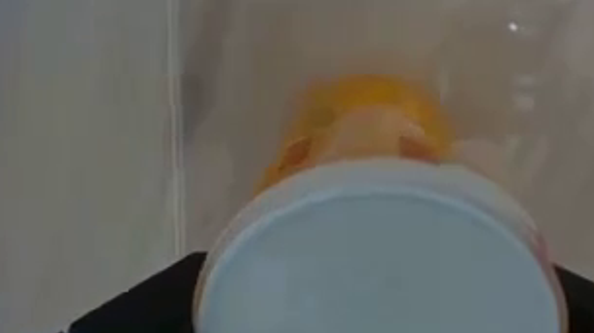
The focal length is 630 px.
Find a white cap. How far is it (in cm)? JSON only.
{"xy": [378, 314], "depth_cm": 7.7}
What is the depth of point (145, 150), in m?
0.14
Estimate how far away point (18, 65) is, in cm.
13.6
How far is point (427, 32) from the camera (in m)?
0.13
